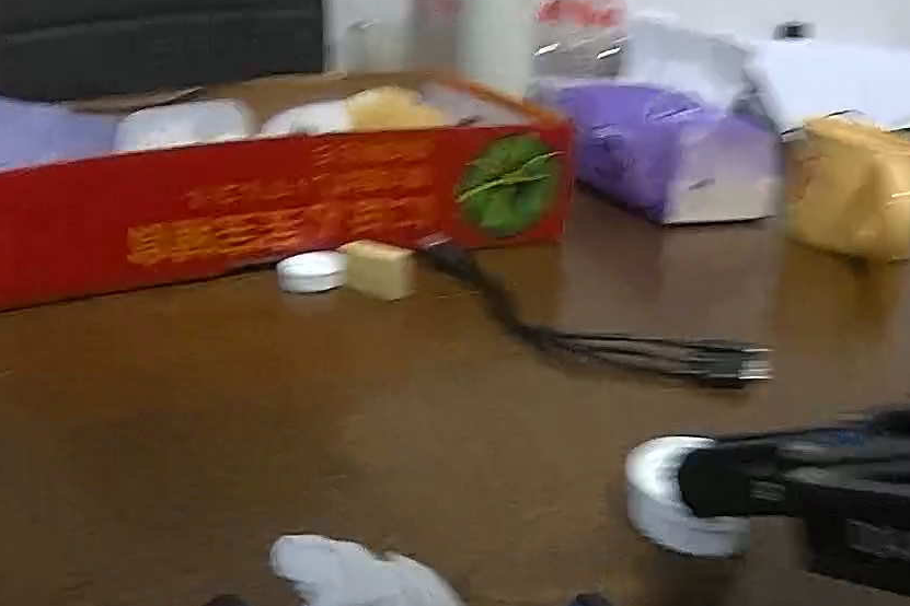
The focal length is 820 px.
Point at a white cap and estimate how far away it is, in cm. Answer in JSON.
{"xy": [317, 271], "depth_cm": 38.0}
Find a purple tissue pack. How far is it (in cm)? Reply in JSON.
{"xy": [676, 159], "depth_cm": 46.6}
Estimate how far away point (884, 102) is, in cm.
73.5
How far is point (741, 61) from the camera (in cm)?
46.0
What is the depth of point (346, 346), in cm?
33.6
